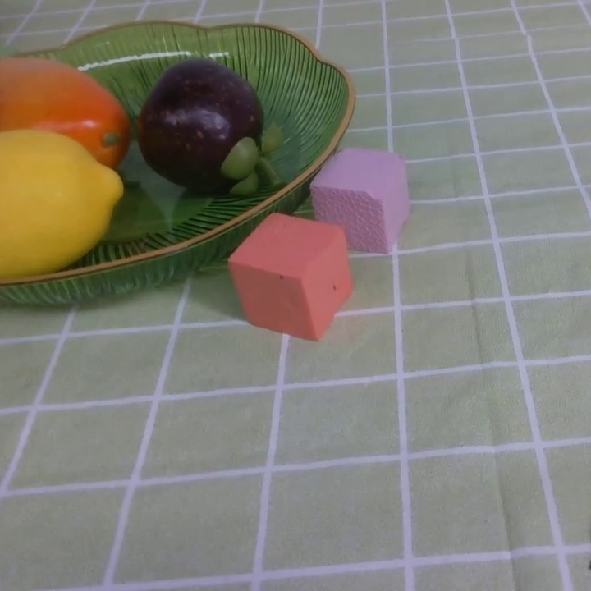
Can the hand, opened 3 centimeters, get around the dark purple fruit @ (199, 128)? Nope.
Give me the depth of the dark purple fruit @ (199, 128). From where the picture was taken, the dark purple fruit @ (199, 128) is about 35.5 centimeters away.
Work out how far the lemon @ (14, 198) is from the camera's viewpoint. Looking through the camera, the lemon @ (14, 198) is about 30.6 centimeters away.
